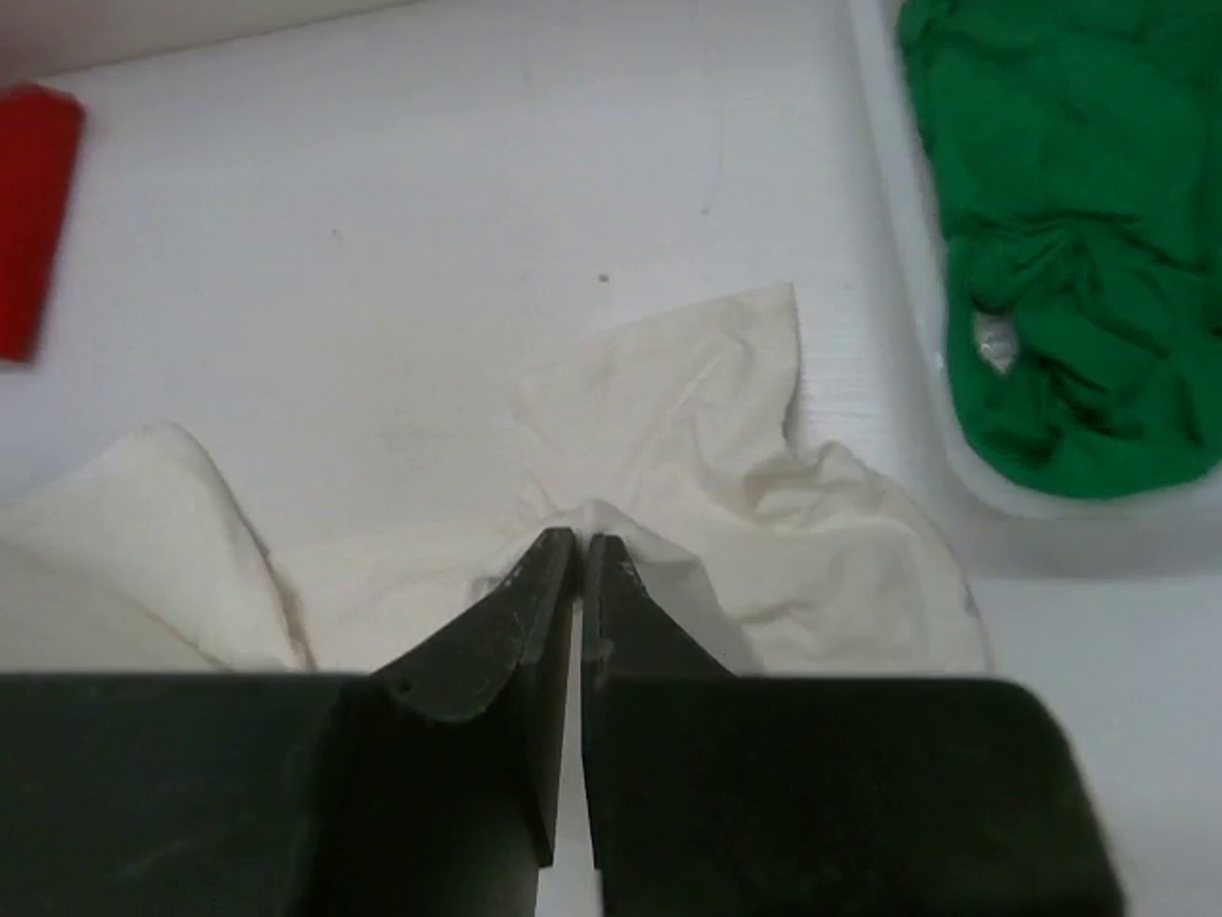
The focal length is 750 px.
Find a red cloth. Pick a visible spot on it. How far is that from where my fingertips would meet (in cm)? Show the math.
Where the fingertips would meet: pixel (579, 553), depth ≈ 14.9 cm
Red cloth: pixel (41, 119), depth ≈ 61.8 cm
Ahead = object depth - fingertip depth = 61.8 - 14.9 = 46.9 cm
Right of the fingertips ≈ -47.0 cm
Down from the fingertips ≈ -30.9 cm
Distance = √(ahead² + right² + down²) = √(46.9² + (-47.0)² + (-30.9)²) = 73.2 cm
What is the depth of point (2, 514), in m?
0.603
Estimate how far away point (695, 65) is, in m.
0.484
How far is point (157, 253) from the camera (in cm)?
59.5
